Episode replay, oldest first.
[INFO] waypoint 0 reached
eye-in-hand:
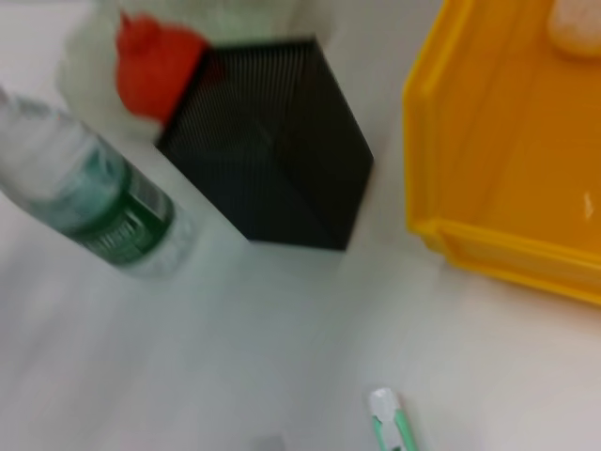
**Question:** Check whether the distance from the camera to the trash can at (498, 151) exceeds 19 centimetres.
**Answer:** Yep

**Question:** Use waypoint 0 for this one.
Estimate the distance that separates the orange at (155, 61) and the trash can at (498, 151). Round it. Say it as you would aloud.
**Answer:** Twenty-five centimetres

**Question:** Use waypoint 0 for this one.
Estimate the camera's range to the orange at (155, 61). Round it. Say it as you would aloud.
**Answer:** Forty-two centimetres

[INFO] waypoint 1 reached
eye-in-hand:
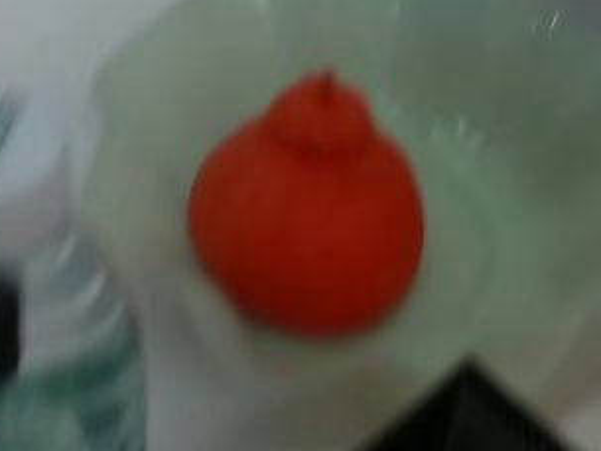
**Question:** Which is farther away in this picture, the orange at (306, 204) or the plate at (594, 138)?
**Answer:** The plate

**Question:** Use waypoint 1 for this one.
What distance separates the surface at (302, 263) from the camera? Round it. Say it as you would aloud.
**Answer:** Forty-one centimetres

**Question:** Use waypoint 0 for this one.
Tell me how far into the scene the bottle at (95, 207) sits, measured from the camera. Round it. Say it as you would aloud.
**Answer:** Thirty-two centimetres

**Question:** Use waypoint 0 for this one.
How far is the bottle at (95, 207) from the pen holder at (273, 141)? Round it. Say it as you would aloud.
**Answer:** Twelve centimetres

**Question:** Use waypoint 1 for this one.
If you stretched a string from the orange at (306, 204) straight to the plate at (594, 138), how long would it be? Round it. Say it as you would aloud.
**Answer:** Thirteen centimetres

